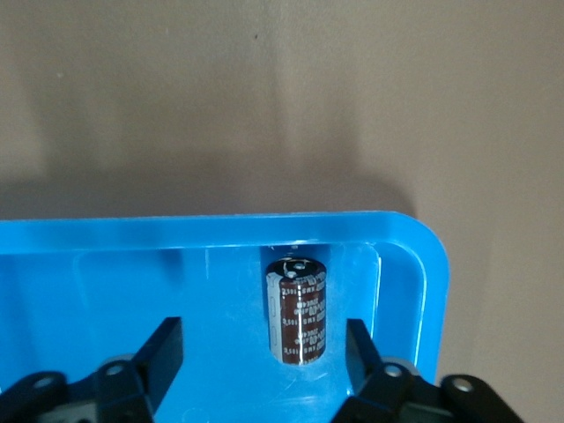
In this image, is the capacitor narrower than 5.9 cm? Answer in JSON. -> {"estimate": true}
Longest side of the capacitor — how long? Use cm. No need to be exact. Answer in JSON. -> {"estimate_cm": 5}
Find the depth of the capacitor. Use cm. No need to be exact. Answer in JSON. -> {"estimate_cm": 16}
